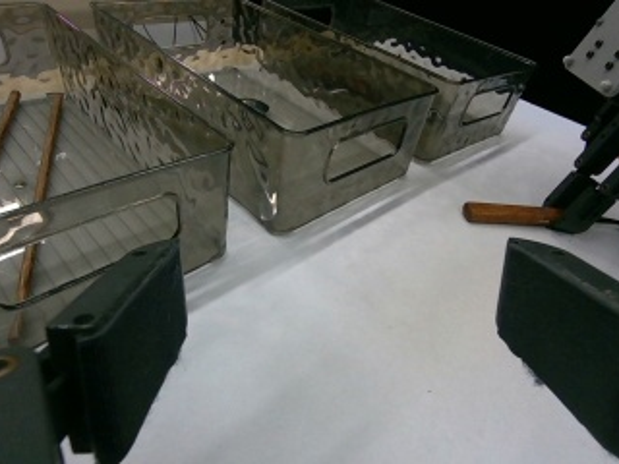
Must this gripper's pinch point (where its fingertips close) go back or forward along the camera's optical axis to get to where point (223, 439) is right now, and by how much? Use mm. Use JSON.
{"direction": "forward", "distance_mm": 62}

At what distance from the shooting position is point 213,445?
0.567ft

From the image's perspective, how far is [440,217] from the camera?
0.32m

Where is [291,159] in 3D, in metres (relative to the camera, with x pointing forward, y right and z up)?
(0.239, -0.010, 0.041)

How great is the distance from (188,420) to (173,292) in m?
0.11

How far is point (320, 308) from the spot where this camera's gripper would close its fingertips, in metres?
0.13

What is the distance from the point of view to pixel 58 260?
0.762ft

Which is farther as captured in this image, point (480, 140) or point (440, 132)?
point (480, 140)

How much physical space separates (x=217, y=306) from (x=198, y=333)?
20mm

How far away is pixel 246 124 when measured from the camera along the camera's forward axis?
0.816 ft

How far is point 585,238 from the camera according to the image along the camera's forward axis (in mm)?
330

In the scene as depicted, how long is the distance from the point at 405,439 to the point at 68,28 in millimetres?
356

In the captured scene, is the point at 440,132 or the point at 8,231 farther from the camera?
the point at 440,132

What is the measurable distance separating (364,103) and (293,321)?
22.6cm

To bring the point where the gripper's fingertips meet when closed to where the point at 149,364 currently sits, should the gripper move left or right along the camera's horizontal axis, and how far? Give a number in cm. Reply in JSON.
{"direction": "left", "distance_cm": 4.0}

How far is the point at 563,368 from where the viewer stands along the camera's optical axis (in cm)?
7.9

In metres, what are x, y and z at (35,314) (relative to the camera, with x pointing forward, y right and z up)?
(0.181, -0.119, -0.036)

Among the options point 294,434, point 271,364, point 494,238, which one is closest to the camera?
point 294,434

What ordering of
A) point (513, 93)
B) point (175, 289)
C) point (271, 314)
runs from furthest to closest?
point (513, 93) > point (271, 314) > point (175, 289)

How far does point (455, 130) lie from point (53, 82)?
36.0cm

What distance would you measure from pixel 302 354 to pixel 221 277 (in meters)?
0.07

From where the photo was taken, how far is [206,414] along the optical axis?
0.18 meters

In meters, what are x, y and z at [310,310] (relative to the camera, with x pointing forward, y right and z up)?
(0.236, 0.001, -0.044)

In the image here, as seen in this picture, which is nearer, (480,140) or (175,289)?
(175,289)

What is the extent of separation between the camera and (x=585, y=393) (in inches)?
2.93

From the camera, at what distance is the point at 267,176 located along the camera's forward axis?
0.26 metres

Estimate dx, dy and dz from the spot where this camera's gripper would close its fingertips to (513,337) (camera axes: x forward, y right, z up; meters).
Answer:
(-0.020, 0.036, -0.016)
